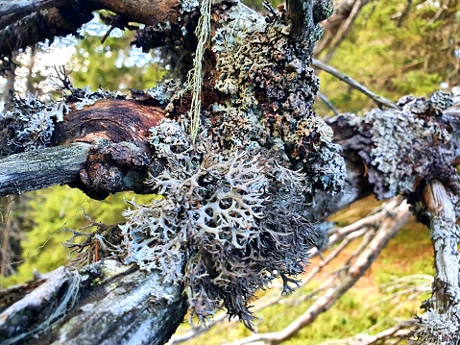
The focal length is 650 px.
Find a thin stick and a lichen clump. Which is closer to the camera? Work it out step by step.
Thin stick: pixel (353, 84), depth ≈ 38.3 cm
Lichen clump: pixel (220, 224), depth ≈ 27.0 cm
Comparison: 27.0 < 38.3
Answer: lichen clump
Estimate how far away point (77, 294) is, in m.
0.25
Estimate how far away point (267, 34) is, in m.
0.31
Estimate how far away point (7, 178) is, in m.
0.27
